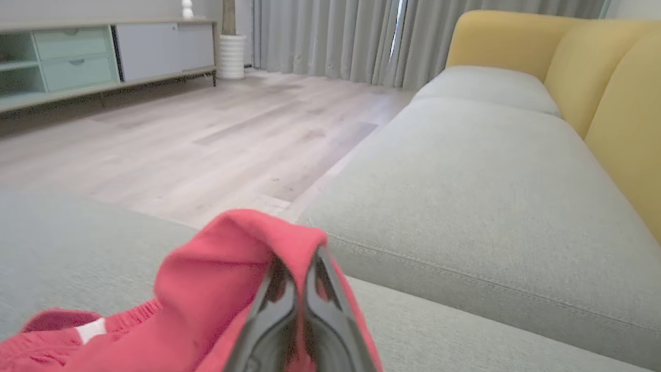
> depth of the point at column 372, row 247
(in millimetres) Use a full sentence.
From where the picture was taken, the point at column 372, row 247 is about 516 mm away.
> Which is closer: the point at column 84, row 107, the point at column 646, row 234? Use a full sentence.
Of the two, the point at column 84, row 107 and the point at column 646, row 234, the one nearest the camera is the point at column 646, row 234.
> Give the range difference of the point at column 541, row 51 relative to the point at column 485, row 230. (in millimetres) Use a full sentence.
Subtracting the depth of the point at column 485, row 230 from that of the point at column 541, row 51 gives 1764 mm.
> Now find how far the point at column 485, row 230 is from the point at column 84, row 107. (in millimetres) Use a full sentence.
A straight line from the point at column 84, row 107 to the point at column 485, row 230 would be 2491 mm long.
